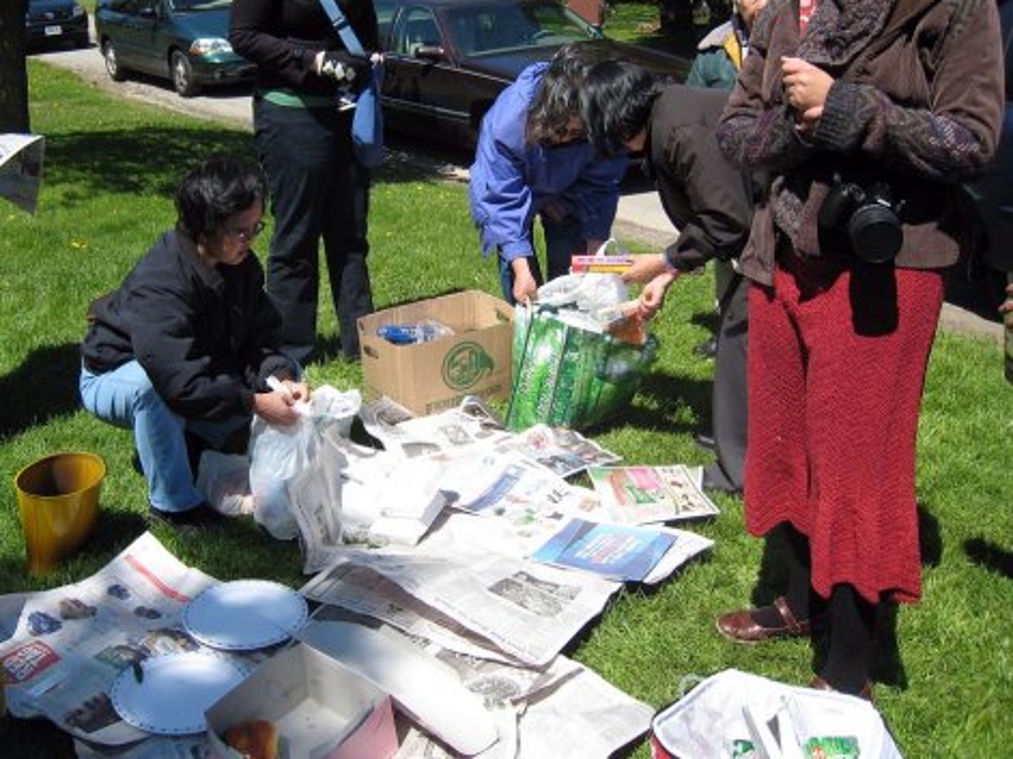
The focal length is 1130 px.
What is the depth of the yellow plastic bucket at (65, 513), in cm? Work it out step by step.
Edge pixels: (51, 454), (50, 573)
Physical size ≈ 32.5 cm
Size in pixels = √((51 - 50)² + (573 - 454)²) = 119 px
Distance from the camera = focal length × physical size / size in pixels = 1130 × 32.5 / 119 = 308.6 cm
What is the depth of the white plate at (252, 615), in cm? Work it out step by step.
Edge pixels: (182, 615), (308, 615)
Physical size ≈ 30.7 cm
Size in pixels = 308 - 182 = 126 px
Distance from the camera = focal length × physical size / size in pixels = 1130 × 30.7 / 126 = 275.3 cm
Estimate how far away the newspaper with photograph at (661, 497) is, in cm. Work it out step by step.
Edge pixels: (588, 472), (718, 513)
Physical size ≈ 42.0 cm
Size in pixels = √((718 - 588)² + (513 - 472)²) = 136 px
Distance from the camera = focal length × physical size / size in pixels = 1130 × 42.0 / 136 = 349.0 cm
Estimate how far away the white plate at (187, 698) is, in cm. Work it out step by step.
Edge pixels: (111, 691), (247, 674)
Physical size ≈ 30.2 cm
Size in pixels = √((247 - 111)² + (691 - 674)²) = 137 px
Distance from the camera = focal length × physical size / size in pixels = 1130 × 30.2 / 137 = 249.1 cm
